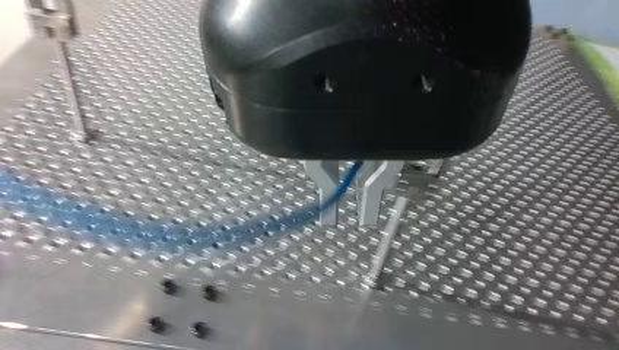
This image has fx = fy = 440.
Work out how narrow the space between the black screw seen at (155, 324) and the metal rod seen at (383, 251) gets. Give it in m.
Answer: approximately 0.157 m
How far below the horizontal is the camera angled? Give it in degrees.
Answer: approximately 42 deg
